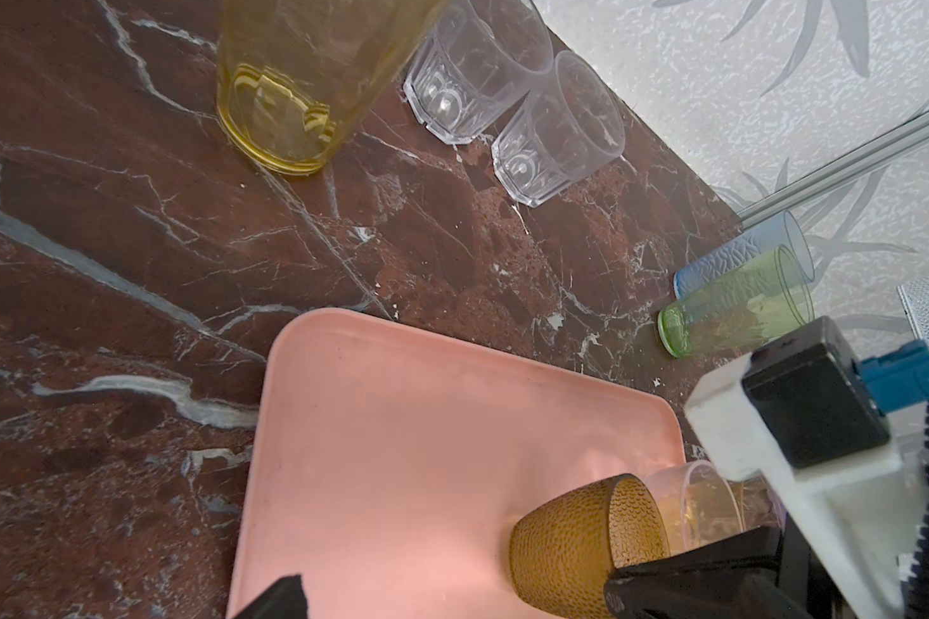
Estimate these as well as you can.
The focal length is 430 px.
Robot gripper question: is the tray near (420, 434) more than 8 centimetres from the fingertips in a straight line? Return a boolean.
True
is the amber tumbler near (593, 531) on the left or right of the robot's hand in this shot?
right
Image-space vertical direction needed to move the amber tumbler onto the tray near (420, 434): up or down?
up
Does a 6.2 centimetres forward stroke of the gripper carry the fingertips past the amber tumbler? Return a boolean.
False
